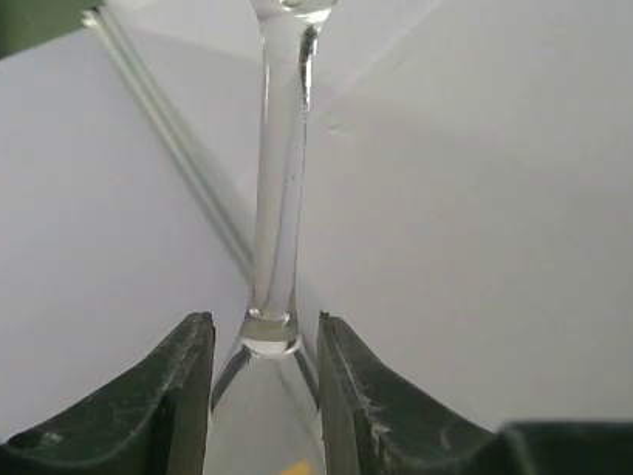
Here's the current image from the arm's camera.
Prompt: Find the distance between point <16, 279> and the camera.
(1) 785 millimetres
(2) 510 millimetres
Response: 1

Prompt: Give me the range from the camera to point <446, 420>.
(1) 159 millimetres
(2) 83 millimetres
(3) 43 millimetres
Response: 2

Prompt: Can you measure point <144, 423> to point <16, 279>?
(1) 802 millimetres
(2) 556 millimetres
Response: 1

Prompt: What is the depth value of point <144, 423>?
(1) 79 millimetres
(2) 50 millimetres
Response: 1

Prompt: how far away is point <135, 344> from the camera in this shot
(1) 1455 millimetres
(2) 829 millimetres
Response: 2

